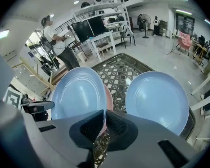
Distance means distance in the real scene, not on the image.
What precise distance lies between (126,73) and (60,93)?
12.30 inches

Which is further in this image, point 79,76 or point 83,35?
point 83,35

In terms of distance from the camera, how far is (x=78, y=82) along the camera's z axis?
16.1cm

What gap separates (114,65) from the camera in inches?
13.85

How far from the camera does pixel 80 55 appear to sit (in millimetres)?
1898

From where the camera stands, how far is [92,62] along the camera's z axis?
1843 mm

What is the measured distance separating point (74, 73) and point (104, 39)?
2.035 meters

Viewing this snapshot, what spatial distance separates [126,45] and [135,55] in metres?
0.973

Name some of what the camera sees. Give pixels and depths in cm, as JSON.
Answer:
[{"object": "pink plate", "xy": [108, 101], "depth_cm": 17.9}]

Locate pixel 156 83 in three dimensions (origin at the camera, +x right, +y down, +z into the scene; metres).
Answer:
(0.209, -0.002, 0.171)

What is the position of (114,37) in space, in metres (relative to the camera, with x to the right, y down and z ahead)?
(0.484, -2.519, 2.345)

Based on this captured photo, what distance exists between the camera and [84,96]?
0.147 meters

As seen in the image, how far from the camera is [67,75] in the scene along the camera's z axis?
165 mm

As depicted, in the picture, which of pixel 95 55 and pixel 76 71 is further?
pixel 95 55

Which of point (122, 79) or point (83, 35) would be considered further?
point (83, 35)

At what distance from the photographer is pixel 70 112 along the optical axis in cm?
14.3

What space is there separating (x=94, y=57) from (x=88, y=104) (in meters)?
2.309

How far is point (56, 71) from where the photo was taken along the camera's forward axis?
91.95 inches
